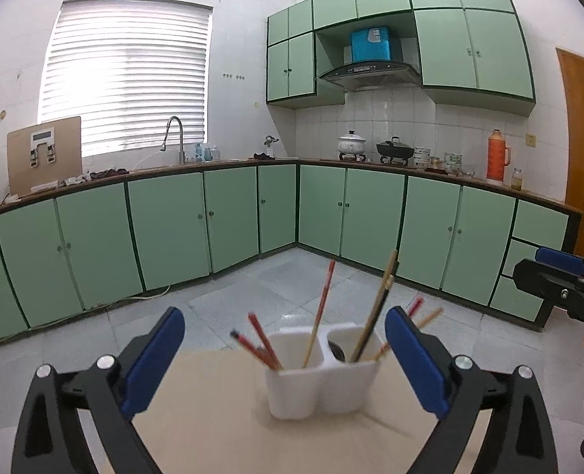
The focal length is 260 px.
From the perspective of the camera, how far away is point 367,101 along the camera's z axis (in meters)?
2.043

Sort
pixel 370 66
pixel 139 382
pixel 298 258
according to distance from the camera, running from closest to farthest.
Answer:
1. pixel 139 382
2. pixel 370 66
3. pixel 298 258

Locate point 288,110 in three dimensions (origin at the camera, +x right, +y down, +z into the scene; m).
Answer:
(-0.034, -1.391, 2.572)

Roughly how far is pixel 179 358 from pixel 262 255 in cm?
173.0

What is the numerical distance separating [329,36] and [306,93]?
65.2 cm

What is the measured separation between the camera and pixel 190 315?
50.83 inches

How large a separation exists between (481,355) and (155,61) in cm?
290.0

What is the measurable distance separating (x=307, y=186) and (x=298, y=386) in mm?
1916

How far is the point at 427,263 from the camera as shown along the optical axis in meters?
1.486

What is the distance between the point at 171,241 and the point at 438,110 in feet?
7.169

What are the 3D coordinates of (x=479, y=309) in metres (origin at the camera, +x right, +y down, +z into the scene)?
(1.207, 0.458, 1.263)

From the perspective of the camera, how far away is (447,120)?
1592 mm

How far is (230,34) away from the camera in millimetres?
1805

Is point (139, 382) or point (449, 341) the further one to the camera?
point (449, 341)

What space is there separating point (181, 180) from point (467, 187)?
1675 mm

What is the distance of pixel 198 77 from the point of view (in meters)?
1.773

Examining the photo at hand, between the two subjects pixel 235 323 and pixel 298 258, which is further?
pixel 298 258

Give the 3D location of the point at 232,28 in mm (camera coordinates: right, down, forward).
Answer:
(-552, -2017, 1795)

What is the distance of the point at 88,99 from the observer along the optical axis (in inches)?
46.59

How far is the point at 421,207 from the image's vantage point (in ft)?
4.731

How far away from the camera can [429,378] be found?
72 millimetres

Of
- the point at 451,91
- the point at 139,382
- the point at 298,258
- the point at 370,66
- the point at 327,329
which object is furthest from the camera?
the point at 298,258

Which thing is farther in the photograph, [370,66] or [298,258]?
[298,258]
